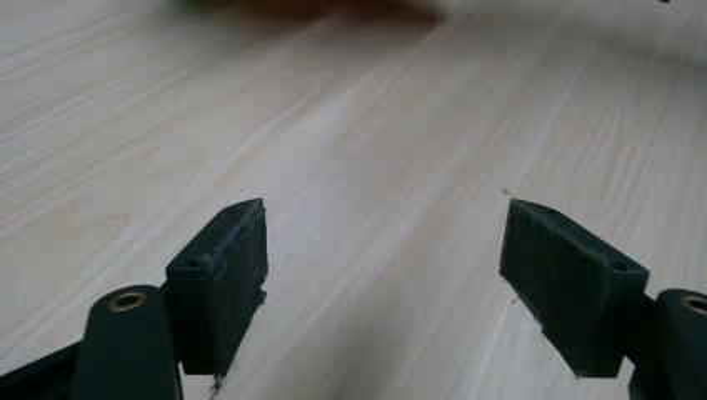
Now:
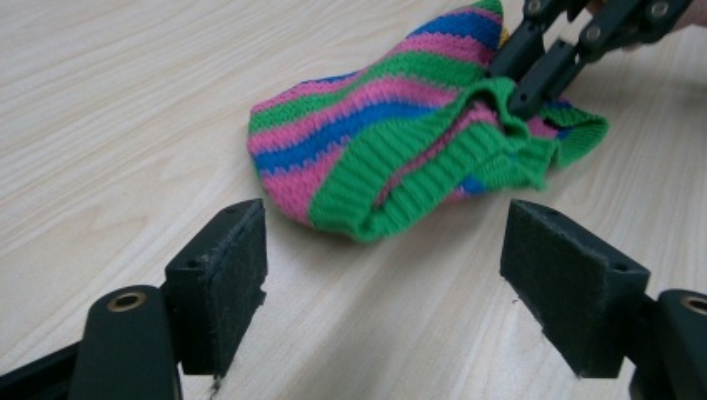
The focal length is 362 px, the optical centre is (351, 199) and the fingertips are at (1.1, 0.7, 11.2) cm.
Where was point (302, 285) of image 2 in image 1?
[298, 289]
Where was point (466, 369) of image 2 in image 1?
[476, 380]
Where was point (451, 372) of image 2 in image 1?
[460, 386]
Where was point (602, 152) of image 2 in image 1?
[622, 143]
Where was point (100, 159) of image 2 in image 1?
[80, 149]
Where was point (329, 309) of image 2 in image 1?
[327, 315]
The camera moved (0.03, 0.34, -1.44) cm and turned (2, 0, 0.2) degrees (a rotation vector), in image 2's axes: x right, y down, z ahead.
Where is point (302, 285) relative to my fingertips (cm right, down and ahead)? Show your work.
In image 1: (298, 289)
Lens distortion: small
With the camera's turn undone = (298, 289) rotated by (-2, 0, -0.2) degrees = (298, 303)
Disparity in y = 303 − 285 = 18 px
Pixels from centre = 303 − 199 = 104 px
Depth = (focal length × move down − pixels from centre × move ahead) / disparity = (362 × 0.34 − 104 × (-1.44)) / 18 = (123.08 − (-149.76)) / 18 = 272.84 / 18 = 15.2 cm
Right of the camera = (x − centre x) × depth / focal length = (302 − 351) × 15.2 / 362 = -2.1 cm
Down from the camera = (y − centre y) × depth / focal length = (285 − 199) × 15.2 / 362 = 3.6 cm
From the fingertips = (right, down, depth) − fingertips = (-2.1, 3.6, 15.2) − (1.1, 0.7, 11.2) = (-3.2, 2.9, 4.0) cm
Would closing now pinch that exact spot? no
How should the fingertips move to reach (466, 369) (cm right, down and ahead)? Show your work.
In image 1: (476, 380)
Lens distortion: small
With the camera's turn undone = (476, 380) rotated by (-2, 0, -0.2) degrees = (479, 396)
Disparity in y = 396 − 369 = 27 px
Pixels from centre = 396 − 199 = 197 px
Depth = (focal length × move down − pixels from centre × move ahead) / disparity = (362 × 0.34 − 197 × (-1.44)) / 27 = (123.08 − (-283.68)) / 27 = 406.76 / 27 = 15.1 cm
Right of the camera = (x − centre x) × depth / focal length = (466 − 351) × 15.1 / 362 = 4.8 cm
Down from the camera = (y − centre y) × depth / focal length = (369 − 199) × 15.1 / 362 = 7.1 cm
From the fingertips = (right, down, depth) − fingertips = (4.8, 7.1, 15.1) − (1.1, 0.7, 11.2) = (3.7, 6.4, 3.9) cm
Would closing now pinch that exact spot? no
